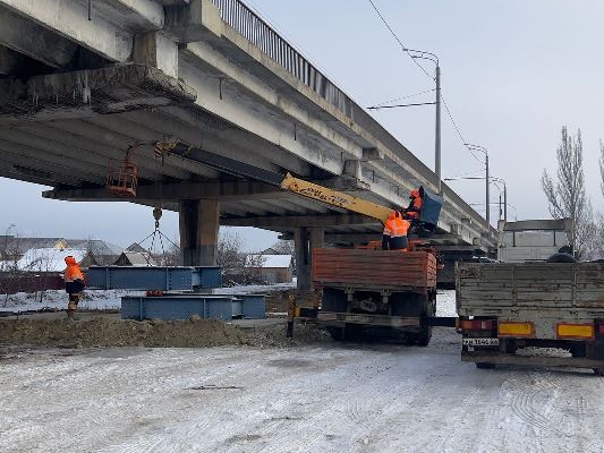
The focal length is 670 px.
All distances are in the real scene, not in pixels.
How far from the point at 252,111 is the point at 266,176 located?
5.25ft

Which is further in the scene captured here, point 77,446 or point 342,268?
point 342,268

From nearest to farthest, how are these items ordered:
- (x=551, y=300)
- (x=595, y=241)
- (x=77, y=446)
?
(x=77, y=446)
(x=551, y=300)
(x=595, y=241)

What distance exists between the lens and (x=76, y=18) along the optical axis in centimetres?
985

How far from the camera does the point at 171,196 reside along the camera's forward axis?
1095 inches

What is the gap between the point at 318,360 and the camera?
10931 millimetres

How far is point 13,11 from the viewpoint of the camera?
8869 mm

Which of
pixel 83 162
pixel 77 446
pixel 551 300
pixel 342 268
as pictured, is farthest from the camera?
pixel 83 162

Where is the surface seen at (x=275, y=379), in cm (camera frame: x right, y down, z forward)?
(-35, 206, 900)

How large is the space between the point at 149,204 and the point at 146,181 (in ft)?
22.6

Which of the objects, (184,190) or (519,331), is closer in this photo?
(519,331)

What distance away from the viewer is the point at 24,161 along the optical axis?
70.4ft

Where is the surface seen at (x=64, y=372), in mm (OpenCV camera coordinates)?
(-3358, 2054, 9313)

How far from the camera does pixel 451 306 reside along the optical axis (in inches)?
1001

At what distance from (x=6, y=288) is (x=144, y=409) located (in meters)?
23.1

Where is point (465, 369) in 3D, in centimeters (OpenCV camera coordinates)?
(251, 221, 1045)

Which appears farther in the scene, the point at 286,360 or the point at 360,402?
the point at 286,360

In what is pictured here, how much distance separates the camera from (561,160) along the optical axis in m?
52.5

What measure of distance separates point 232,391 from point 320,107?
1094 centimetres

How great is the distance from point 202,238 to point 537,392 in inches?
856

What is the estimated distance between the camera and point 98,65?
37.2ft

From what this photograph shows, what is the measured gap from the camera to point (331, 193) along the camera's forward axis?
52.1 ft

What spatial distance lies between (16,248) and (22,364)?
2903 centimetres
